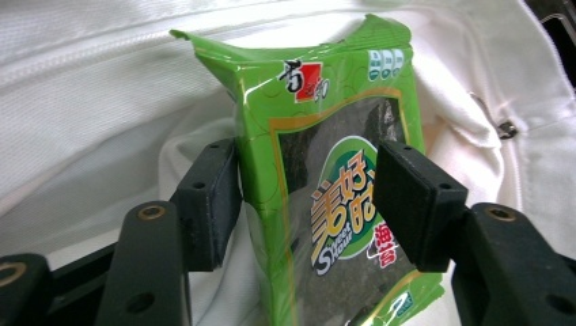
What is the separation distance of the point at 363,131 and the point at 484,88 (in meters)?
0.099

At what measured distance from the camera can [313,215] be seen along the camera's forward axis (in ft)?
0.331

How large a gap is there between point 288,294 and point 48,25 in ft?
0.331

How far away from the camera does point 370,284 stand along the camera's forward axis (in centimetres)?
11.8

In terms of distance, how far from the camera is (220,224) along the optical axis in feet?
0.258

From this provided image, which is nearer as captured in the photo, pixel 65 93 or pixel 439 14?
pixel 65 93

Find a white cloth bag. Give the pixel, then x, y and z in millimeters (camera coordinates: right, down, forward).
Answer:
(102, 88), at (-58, -23, 91)

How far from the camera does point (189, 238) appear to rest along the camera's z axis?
2.94 inches

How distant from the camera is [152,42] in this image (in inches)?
3.76

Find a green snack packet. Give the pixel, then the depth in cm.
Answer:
[326, 136], 10.1 cm

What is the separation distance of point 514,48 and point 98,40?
0.574 ft

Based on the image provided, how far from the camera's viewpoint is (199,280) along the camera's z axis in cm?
11.6

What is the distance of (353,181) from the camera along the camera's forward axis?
110mm

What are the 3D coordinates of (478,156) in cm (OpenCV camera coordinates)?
(10.2, -0.3, 15.7)

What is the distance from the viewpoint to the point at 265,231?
0.304 feet

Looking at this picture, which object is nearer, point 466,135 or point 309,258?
point 309,258

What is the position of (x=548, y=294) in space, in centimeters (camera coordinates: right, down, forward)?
(4.4, 2.2, 5.0)

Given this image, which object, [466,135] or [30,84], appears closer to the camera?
[30,84]

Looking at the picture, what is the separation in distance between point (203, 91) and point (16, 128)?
0.058m
